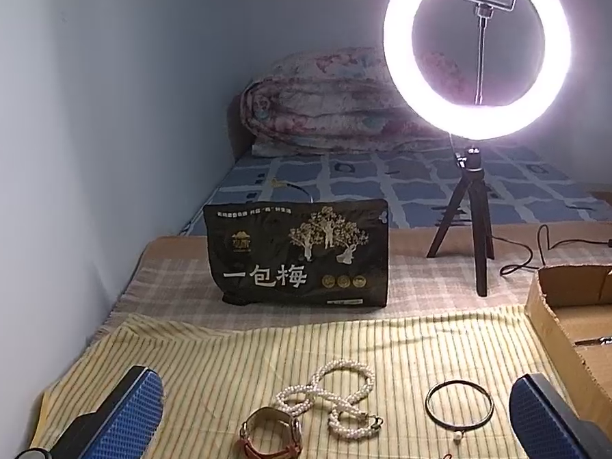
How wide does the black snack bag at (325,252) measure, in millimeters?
136 mm
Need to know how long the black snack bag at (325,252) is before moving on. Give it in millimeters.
235 mm
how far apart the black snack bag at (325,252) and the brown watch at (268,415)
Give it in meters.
0.225 m
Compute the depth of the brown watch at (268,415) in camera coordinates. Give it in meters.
0.385 m
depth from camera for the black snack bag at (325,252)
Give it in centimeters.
53.5 cm
